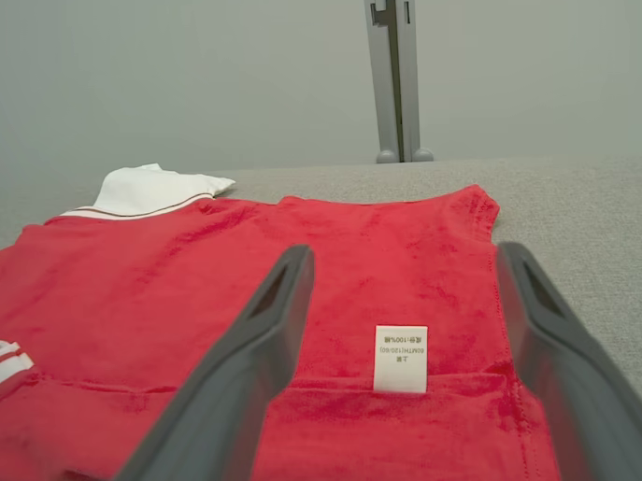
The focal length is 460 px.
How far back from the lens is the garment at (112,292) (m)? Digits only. 0.323
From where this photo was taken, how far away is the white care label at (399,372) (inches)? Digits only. 8.9
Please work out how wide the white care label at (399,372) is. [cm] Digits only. 2.5
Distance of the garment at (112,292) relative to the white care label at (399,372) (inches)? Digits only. 8.8
